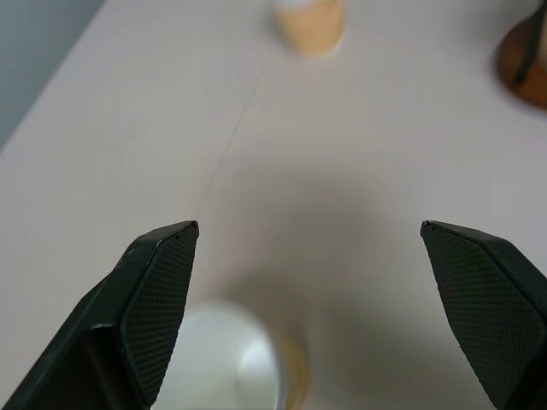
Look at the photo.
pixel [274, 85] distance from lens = 355 mm.
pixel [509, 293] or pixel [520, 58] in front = Pixel [509, 293].
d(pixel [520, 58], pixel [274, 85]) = 214 mm.
